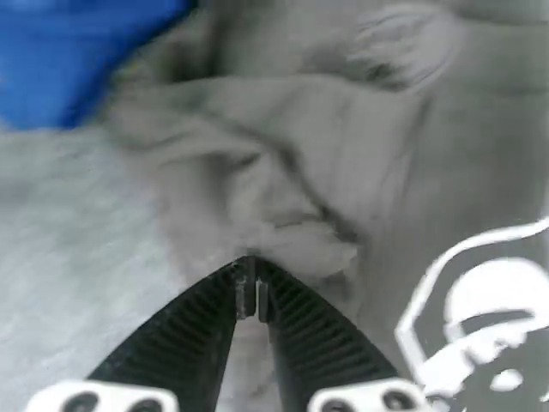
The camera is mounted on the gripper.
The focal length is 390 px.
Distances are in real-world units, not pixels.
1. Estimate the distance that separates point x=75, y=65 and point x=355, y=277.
~11.9 centimeters
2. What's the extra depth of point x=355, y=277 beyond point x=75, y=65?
~4.5 centimeters
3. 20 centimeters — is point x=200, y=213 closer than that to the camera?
Yes
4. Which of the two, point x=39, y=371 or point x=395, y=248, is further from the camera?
Point x=39, y=371
